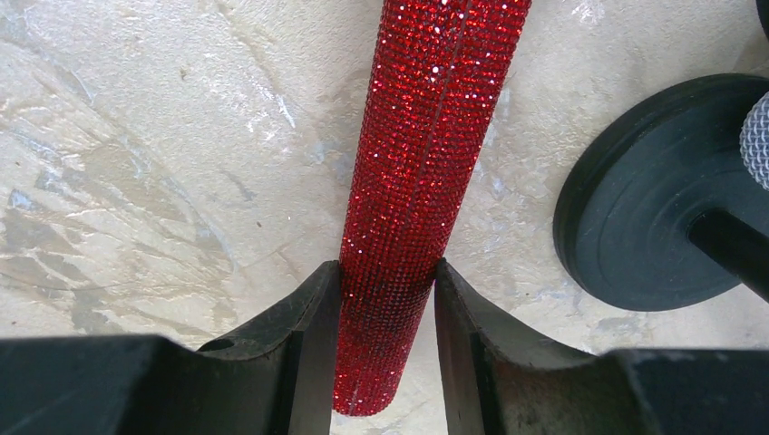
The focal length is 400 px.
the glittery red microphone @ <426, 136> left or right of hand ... Right.
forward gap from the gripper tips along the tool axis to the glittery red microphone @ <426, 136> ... 0.009 m.
